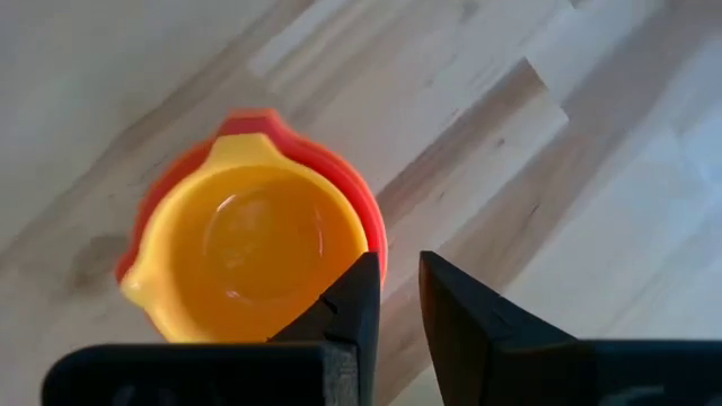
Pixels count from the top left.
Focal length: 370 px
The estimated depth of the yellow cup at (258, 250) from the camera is 0.147 metres.
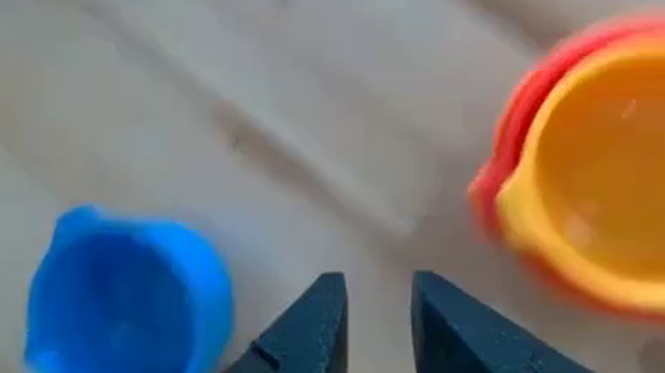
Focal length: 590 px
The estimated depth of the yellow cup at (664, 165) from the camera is 0.174 metres.
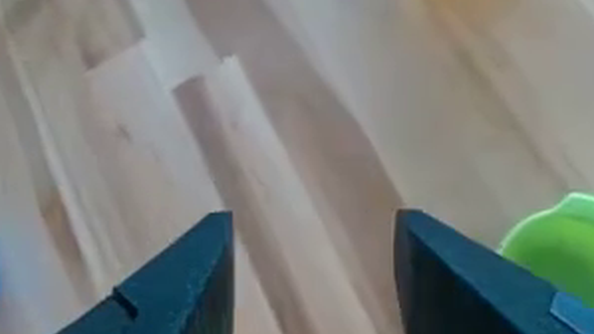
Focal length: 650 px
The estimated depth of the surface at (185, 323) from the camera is 0.067 metres.
